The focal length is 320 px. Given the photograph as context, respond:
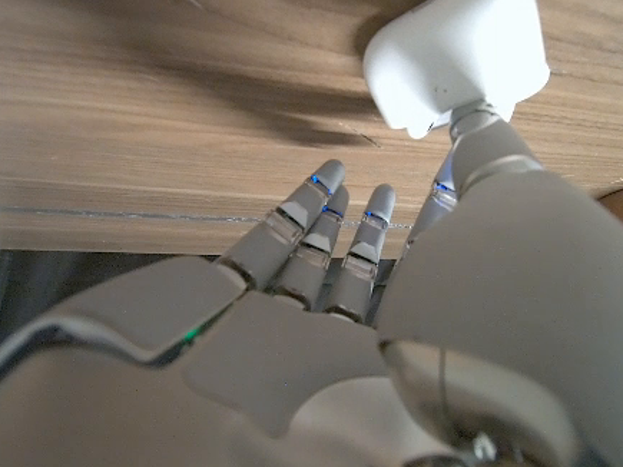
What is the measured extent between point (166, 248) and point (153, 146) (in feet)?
1.21

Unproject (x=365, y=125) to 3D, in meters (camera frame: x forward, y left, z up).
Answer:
(0.179, -0.032, 0.056)

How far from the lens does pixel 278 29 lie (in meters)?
0.12

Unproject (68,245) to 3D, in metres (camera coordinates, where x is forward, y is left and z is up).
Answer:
(0.548, 0.360, -0.019)

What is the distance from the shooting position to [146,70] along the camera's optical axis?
0.15 metres

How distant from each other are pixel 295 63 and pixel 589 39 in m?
0.12

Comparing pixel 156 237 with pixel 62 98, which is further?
pixel 156 237

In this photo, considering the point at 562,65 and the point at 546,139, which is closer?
the point at 562,65

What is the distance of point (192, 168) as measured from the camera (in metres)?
0.25

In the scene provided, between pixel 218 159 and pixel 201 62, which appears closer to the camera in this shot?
pixel 201 62

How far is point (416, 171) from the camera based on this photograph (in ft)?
0.76

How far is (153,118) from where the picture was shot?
18.9 centimetres

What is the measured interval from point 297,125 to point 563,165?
0.19 metres

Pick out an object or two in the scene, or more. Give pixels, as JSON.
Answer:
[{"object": "case", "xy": [461, 56]}]

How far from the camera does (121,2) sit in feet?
0.40

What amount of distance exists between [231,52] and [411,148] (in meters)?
0.12

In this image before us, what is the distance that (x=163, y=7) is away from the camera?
0.399 feet

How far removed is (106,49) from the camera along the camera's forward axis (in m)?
0.14
